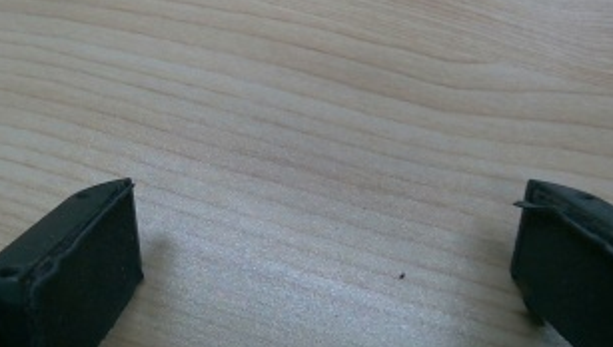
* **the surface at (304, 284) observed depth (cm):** 9.7
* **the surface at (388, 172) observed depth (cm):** 11.1
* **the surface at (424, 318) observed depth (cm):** 9.5
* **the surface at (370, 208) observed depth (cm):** 10.6
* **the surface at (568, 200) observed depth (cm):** 7.5
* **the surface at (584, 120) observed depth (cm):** 12.0
